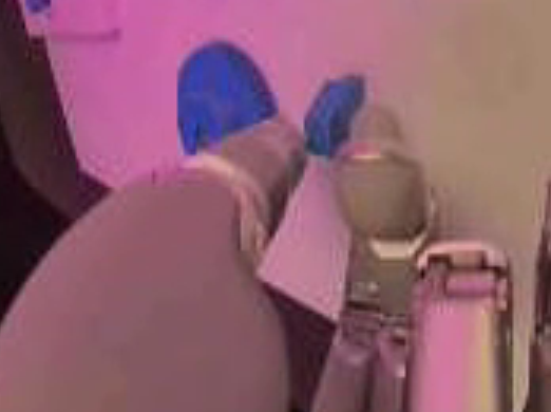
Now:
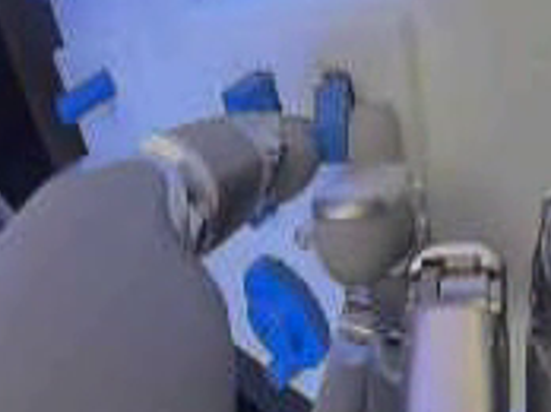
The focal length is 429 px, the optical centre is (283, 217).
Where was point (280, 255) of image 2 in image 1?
[224, 41]
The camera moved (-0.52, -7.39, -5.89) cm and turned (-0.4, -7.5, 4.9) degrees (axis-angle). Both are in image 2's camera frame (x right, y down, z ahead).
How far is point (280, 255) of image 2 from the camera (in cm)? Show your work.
Match in image 1: (224, 41)
Lens distortion: too large to triangulate
Depth by eye ≈ 23.1 cm
